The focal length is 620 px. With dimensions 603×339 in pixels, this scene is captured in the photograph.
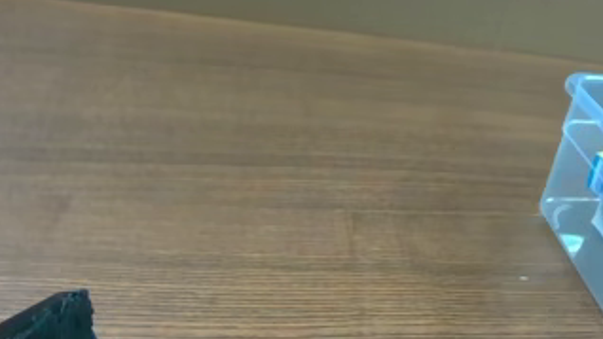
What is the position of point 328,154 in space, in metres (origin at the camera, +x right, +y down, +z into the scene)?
(0.020, -0.011, 0.432)

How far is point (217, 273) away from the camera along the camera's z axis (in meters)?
0.336

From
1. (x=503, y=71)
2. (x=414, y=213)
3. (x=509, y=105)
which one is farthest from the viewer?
(x=503, y=71)

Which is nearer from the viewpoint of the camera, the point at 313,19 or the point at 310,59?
the point at 310,59

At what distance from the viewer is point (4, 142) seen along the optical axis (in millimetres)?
401

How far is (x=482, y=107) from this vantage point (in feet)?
1.697

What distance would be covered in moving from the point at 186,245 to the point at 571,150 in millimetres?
234

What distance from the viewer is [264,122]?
45.6cm

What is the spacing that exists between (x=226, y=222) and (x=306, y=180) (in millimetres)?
64

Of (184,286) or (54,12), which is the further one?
(54,12)

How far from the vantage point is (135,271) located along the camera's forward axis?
330mm

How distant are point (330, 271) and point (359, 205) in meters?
0.061

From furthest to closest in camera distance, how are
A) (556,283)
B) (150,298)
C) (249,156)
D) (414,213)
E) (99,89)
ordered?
(99,89), (249,156), (414,213), (556,283), (150,298)

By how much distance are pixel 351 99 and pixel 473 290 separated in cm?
20.6

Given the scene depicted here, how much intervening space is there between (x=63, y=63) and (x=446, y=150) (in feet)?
0.967

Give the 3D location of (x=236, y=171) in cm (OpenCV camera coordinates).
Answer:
(-4.0, 0.0, 40.5)

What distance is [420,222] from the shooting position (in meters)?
0.384

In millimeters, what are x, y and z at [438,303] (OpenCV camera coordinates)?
(74, 72, 333)

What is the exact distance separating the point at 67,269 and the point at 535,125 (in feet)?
1.200

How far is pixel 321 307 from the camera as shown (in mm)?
323

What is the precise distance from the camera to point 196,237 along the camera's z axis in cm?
35.4

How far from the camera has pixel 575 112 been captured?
354 millimetres

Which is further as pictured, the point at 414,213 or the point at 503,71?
the point at 503,71
